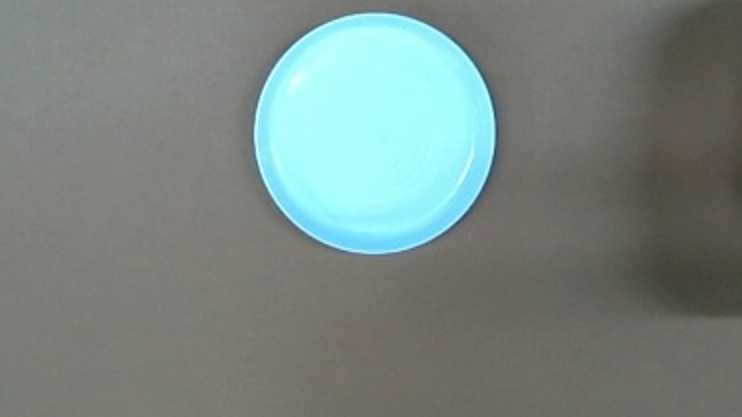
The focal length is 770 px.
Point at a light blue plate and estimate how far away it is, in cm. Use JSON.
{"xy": [375, 128], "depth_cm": 60.0}
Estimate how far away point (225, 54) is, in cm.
60.1
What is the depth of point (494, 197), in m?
0.615
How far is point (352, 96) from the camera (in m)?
0.597
